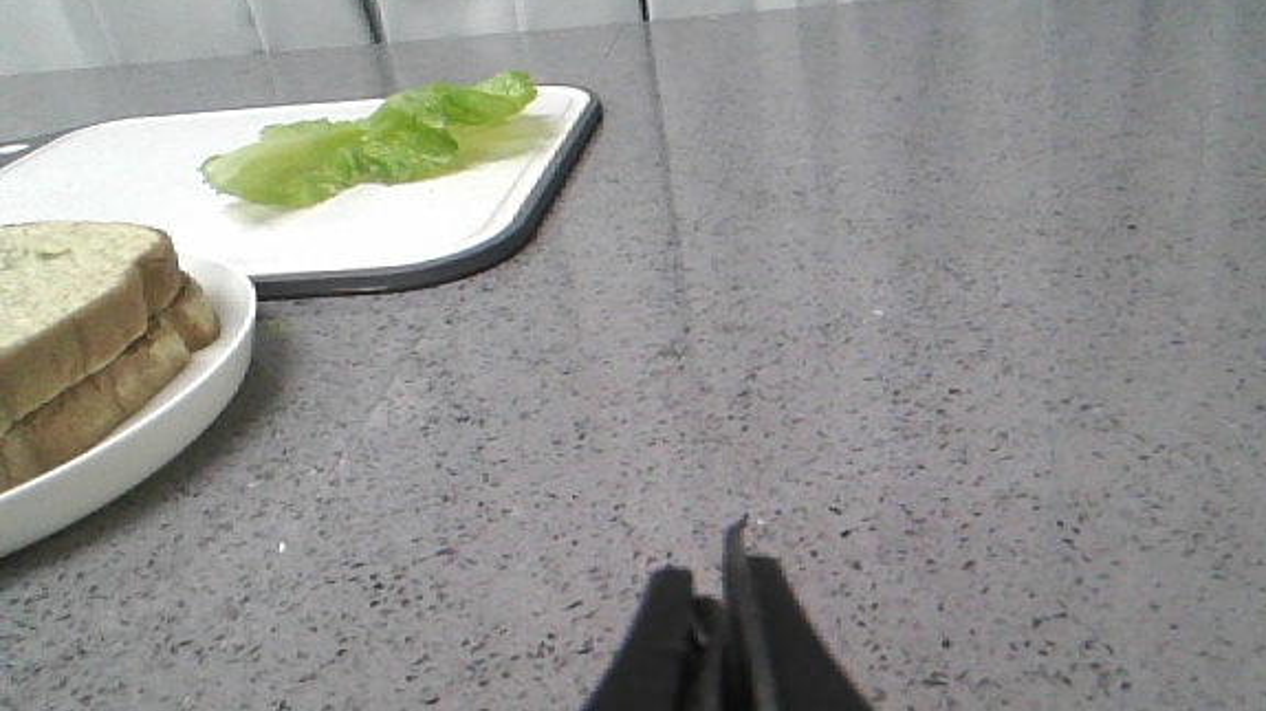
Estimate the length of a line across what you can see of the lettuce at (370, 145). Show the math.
True size ≈ 14.1 cm
Opposite edges: (211, 185), (525, 107)
Size in the image = √((525 - 211)² + (185 - 107)²) = 324 px
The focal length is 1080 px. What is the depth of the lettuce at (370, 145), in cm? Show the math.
Distance from the camera = focal length × true size / size in the image = 1080 × 14.1 / 324 = 47.0 cm
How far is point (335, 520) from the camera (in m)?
0.27
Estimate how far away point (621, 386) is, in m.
0.31
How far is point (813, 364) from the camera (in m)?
0.31
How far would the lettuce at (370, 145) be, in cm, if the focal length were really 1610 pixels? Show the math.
Distance from the camera = focal length × true size / size in the image = 1610 × 14.1 / 324 = 70.1 cm
